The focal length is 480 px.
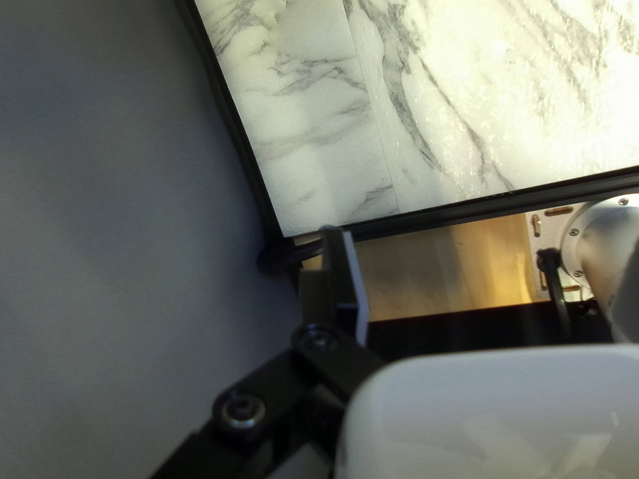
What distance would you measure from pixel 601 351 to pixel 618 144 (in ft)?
1.702

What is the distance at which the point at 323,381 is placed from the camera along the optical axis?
9.3cm

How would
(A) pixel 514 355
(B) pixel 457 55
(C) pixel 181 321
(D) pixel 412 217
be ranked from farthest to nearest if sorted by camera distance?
1. (D) pixel 412 217
2. (B) pixel 457 55
3. (C) pixel 181 321
4. (A) pixel 514 355

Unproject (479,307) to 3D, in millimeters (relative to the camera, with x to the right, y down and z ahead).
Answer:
(209, 90, 649)

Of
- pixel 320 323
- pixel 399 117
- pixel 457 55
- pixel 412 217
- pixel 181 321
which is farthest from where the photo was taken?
pixel 412 217

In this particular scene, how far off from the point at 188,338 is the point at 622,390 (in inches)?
17.07

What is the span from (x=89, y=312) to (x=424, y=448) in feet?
1.136

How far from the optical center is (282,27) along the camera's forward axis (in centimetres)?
52.4

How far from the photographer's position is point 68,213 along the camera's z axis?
13.82 inches

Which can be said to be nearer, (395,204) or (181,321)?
(181,321)

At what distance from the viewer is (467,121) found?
534 mm

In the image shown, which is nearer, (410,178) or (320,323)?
(320,323)

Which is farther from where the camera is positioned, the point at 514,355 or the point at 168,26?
the point at 168,26

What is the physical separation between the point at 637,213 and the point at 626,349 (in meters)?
0.503

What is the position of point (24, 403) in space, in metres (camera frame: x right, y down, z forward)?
(-0.189, 0.105, 0.291)

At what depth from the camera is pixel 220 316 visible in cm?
52.5

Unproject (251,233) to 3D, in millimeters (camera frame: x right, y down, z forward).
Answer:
(-90, -7, 630)

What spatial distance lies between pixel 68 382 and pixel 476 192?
459mm

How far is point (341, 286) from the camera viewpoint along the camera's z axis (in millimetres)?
113

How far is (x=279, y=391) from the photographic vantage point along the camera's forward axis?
0.313ft

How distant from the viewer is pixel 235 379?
1.731 feet

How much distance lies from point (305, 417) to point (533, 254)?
556 mm

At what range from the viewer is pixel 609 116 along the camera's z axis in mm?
506
